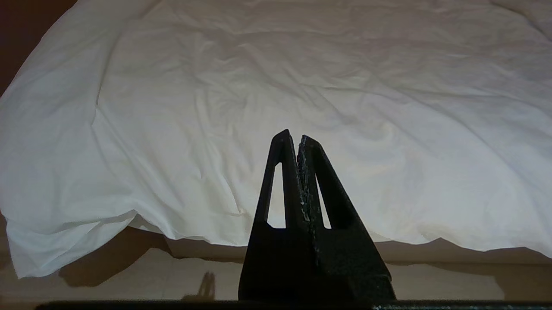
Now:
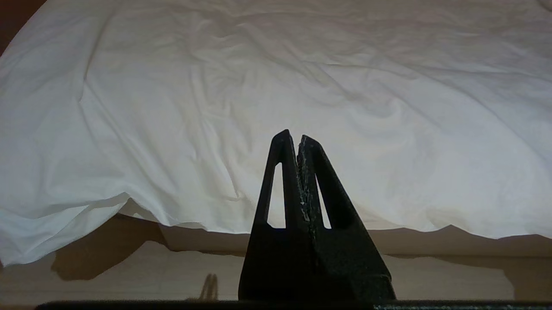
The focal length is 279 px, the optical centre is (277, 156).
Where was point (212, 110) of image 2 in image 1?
[216, 132]
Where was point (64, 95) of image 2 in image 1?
[77, 118]
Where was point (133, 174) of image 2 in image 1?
[141, 191]
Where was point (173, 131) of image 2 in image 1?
[179, 152]
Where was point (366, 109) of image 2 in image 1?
[360, 132]
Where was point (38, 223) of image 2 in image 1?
[53, 239]
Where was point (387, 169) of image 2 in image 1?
[379, 188]
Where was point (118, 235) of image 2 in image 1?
[122, 243]
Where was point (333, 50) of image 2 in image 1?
[330, 72]
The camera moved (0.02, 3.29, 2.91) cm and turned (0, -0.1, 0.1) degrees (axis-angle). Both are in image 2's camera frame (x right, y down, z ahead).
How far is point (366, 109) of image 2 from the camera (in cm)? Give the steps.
Match in image 1: (360, 132)
Lens distortion: small
With the camera's turn undone = (360, 132) rotated by (0, 0.1, -0.1) degrees = (360, 132)
Parallax in y = 132 − 109 = 23 px
Pixels from centre = 132 − 156 = -24 px
Depth = (focal length × move down − pixels from centre × move ahead) ÷ parallax = (279 × 3.29 − (-24) × 2.91) ÷ 23 = (917.91 − (-69.84)) ÷ 23 = 987.75 ÷ 23 = 42.9 cm
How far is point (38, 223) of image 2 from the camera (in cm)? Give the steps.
Match in image 1: (53, 239)
Lens distortion: small
With the camera's turn undone = (53, 239) rotated by (0, 0.1, -0.1) degrees = (54, 239)
Parallax in x = 54 − 38 = 16 px
Pixels from centre = 54 − 277 = -223 px
Depth = (focal length × move right − pixels from centre × move ahead) ÷ parallax = (279 × 0.02 − (-223) × 2.91) ÷ 16 = (5.58 − (-648.93)) ÷ 16 = 654.51 ÷ 16 = 40.9 cm
